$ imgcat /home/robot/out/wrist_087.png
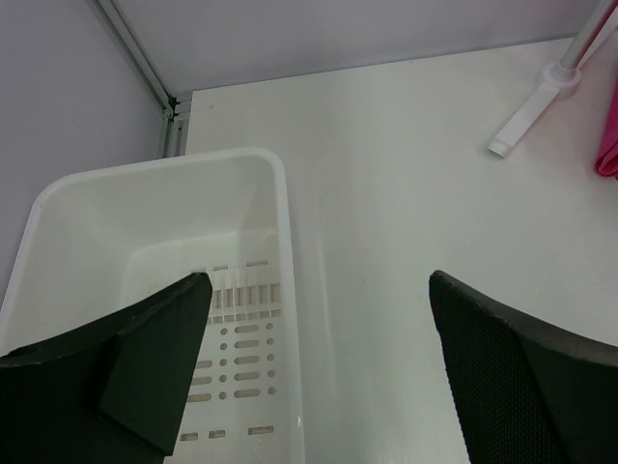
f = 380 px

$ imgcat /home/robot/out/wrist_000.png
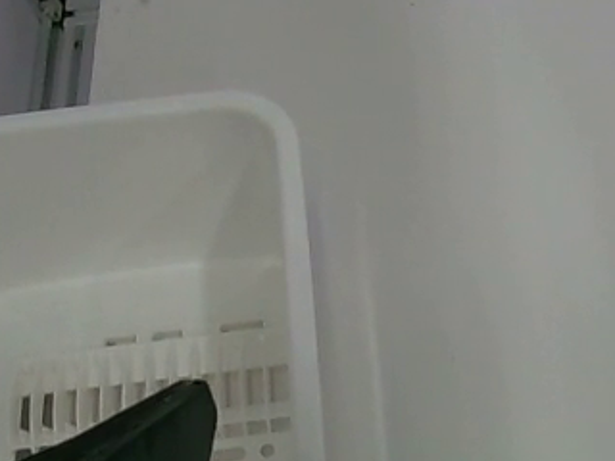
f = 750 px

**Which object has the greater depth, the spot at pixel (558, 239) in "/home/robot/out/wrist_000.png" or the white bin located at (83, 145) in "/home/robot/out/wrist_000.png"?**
spot at pixel (558, 239) in "/home/robot/out/wrist_000.png"

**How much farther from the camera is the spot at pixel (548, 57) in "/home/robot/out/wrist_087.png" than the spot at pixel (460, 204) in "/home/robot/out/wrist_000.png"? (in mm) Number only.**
84

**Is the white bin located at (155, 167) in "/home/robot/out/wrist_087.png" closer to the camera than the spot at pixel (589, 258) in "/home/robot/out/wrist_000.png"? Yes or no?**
yes

